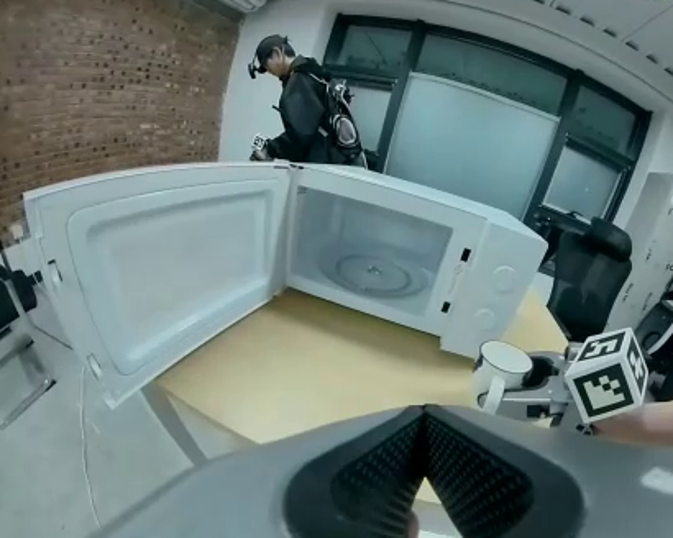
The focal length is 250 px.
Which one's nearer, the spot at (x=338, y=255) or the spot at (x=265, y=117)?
That's the spot at (x=338, y=255).
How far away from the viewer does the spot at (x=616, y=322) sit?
It's roughly 125.4 cm from the lens.
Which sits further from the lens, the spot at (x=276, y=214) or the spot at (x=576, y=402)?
The spot at (x=276, y=214) is further.
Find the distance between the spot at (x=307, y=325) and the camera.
Close to 44.9 cm.
